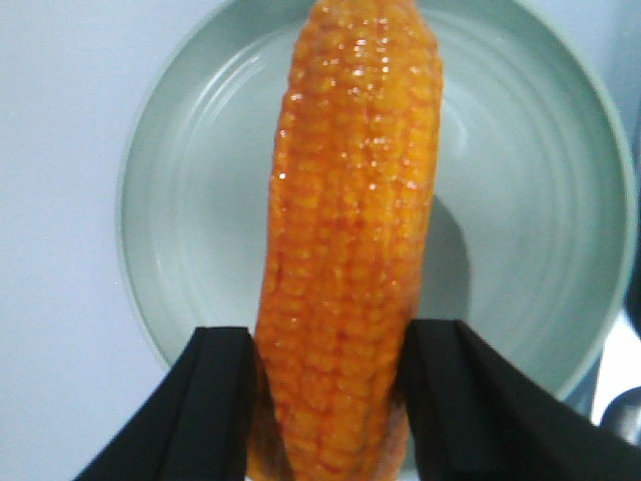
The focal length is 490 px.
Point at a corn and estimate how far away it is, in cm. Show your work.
Position in the image: (353, 184)
Opposite edges: (267, 233), (422, 249)
Size in the image = √((422 - 267)² + (249 - 233)²) = 156 px
Physical size ≈ 3.5 cm
Depth = focal length · physical size / size in the image = 490 · 3.5 / 156 = 11.0 cm
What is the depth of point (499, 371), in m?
0.090
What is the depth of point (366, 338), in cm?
10.5
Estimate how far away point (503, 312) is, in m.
0.189
